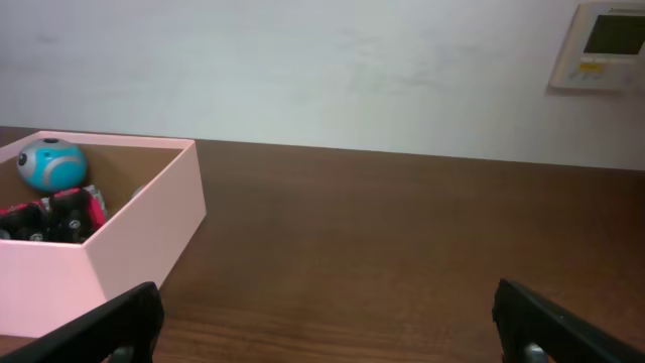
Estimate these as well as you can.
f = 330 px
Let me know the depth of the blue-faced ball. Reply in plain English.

The estimated depth of the blue-faced ball from the camera is 341 millimetres.

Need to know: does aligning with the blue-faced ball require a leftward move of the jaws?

Yes

